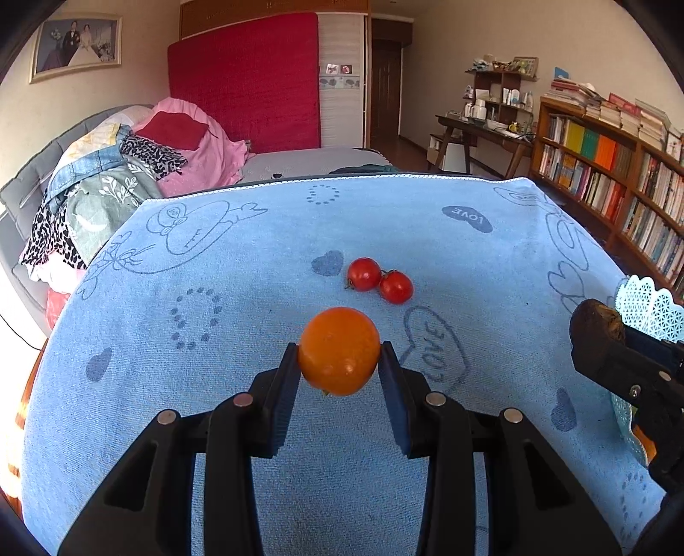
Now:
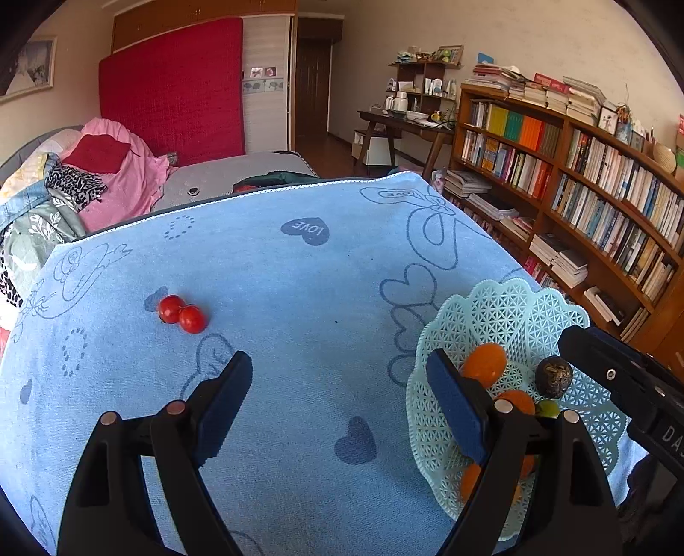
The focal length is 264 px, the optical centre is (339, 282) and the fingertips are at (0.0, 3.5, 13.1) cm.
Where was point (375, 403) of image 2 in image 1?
[571, 376]
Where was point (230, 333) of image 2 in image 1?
[438, 306]
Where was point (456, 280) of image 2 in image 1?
[594, 280]
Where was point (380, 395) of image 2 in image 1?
[571, 370]
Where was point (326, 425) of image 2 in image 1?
[543, 397]
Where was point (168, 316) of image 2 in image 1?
[365, 280]
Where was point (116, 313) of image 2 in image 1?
[268, 273]
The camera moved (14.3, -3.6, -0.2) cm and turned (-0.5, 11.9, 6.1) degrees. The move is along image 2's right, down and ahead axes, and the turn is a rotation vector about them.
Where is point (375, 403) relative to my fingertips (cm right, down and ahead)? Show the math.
Same point in image 1: (571, 376)
Lens distortion: too large to triangulate
Depth by eye ≈ 19.1 cm
Right of the camera ≈ 2.9 cm
Down from the camera ≈ 9.5 cm
From the fingertips = (right, down, depth) - fingertips = (2.9, 9.5, 19.1) - (0.0, 3.5, 13.1) = (2.9, 6.0, 6.0) cm
Between the fingers? no
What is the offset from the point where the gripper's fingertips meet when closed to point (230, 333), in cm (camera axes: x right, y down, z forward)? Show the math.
Same point in image 1: (438, 306)
Lens distortion: too large to triangulate
Depth by eye ≈ 22.8 cm
Right of the camera ≈ -10.2 cm
Down from the camera ≈ 4.7 cm
From the fingertips = (right, down, depth) - fingertips = (-10.2, 4.7, 22.8) - (0.0, 3.5, 13.1) = (-10.2, 1.2, 9.7) cm
Between the fingers? no
